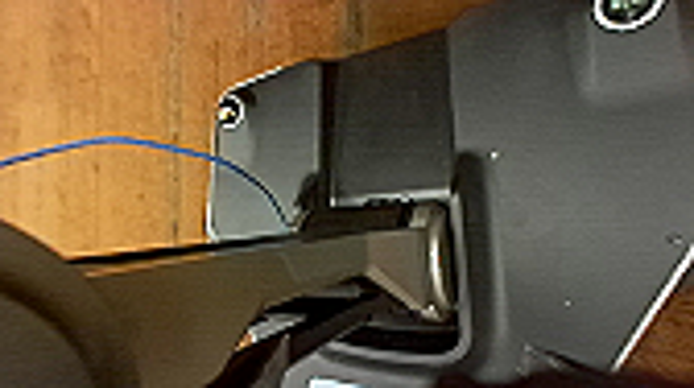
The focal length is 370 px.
How far does the camera sit from the surface at (109, 26)? (in cm)
=> approx. 135.1 cm
What's the camera depth reading for the surface at (683, 97)? (in cm)
=> approx. 34.1 cm
The surface at (683, 97) and the surface at (109, 26): distance? (in cm)
=> approx. 162.8 cm
Which one is more in the foreground, the surface at (683, 262) or the surface at (357, 324)?
=> the surface at (357, 324)
Can you tell how much farther the camera is from the surface at (377, 30) than from the surface at (460, 191)? (in cm)
=> approx. 39.9 cm
What's the distance from my viewpoint to the surface at (687, 88)? (in cm)
=> approx. 34.0 cm
